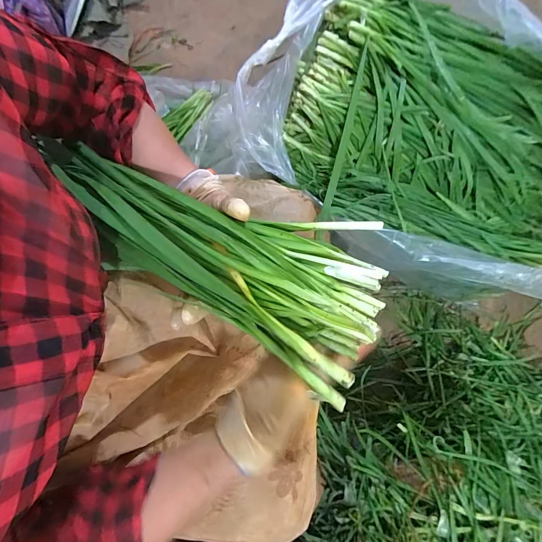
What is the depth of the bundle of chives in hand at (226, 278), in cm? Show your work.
Endpoints: (37, 139), (379, 227)
True size ~ 33.0 cm
Size in the image = sqrt((379 - 37)**2 + (227 - 139)**2) = 353 px
Focal length ~ 340 px
Distance = focal length * true size / size in the image = 340 * 33.0 / 353 = 31.8 cm
